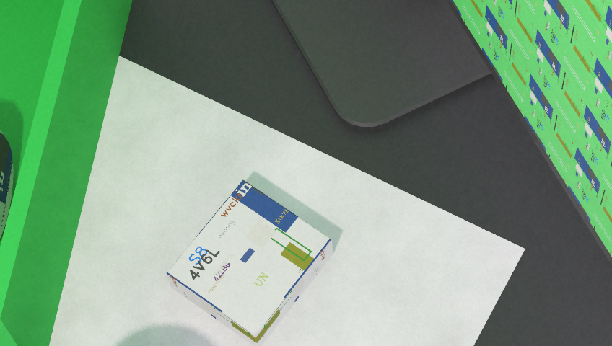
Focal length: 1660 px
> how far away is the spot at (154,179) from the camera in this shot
1136 mm.
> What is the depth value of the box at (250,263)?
1076 mm.
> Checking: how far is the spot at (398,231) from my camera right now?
1111 mm.
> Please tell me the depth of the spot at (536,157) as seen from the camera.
1128 mm.
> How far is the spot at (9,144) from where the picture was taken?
1150 mm.
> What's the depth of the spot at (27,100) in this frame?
1163 mm.
